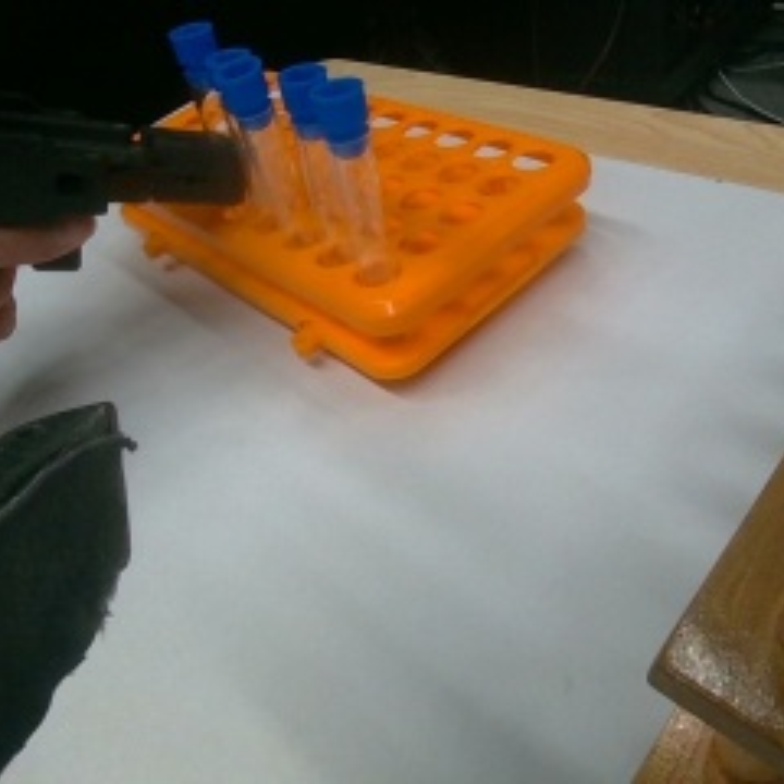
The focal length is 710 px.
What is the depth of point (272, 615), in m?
0.223
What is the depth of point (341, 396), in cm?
28.7
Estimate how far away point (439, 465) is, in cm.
25.2
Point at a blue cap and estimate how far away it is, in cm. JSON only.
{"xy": [338, 96], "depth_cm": 20.4}
